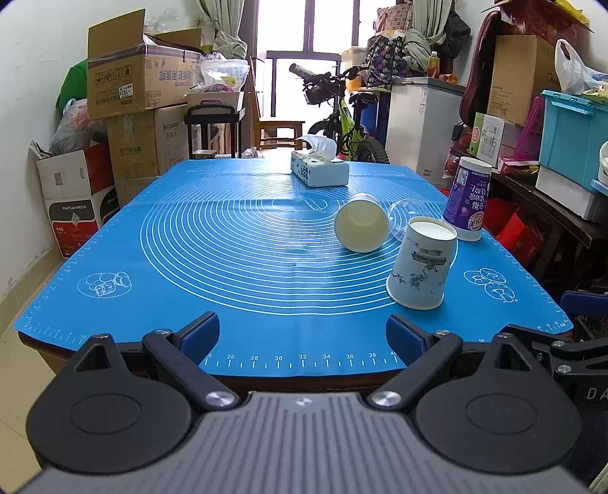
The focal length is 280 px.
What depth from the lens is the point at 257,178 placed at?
0.610 m

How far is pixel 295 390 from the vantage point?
19.7 cm

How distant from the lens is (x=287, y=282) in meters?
0.300

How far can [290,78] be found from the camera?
2766mm

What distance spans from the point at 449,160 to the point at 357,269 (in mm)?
1339

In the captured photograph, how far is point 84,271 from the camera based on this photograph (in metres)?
0.286

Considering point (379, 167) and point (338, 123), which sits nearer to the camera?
point (379, 167)

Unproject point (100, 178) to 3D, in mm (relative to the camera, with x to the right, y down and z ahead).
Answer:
(-806, -281, 884)

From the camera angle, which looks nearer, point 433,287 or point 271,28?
point 433,287

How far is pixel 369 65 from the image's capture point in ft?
6.010

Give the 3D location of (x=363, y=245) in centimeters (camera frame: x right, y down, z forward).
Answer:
(7.4, -0.5, 35.2)

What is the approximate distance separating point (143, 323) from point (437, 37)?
233.1 centimetres

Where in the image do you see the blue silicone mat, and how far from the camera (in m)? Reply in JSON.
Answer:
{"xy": [266, 289], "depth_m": 0.288}

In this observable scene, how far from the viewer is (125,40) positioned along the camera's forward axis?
57.5 centimetres

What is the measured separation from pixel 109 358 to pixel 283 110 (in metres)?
3.323

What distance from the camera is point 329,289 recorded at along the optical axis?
0.960 ft

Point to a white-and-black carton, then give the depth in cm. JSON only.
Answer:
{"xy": [76, 213], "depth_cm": 89.3}

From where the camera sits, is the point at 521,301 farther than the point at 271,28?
No

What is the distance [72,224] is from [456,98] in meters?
2.015
